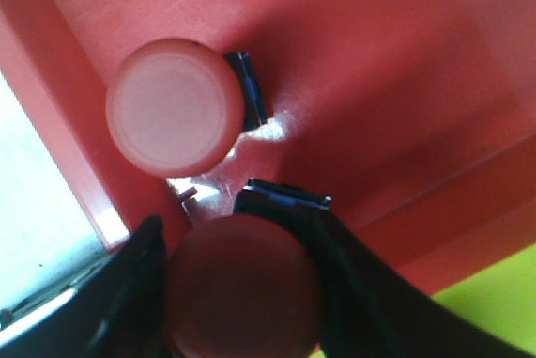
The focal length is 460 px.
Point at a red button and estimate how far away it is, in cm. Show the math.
Location: (176, 99)
Edges: (175, 38), (175, 176)
Size in the image = 176 - 38 = 138 px
Physical size: about 3.7 cm
Depth = focal length * physical size / size in the image = 460 * 3.7 / 138 = 12.3 cm
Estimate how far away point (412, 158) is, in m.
0.19
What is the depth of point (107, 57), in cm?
20.4
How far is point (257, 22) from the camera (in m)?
0.20
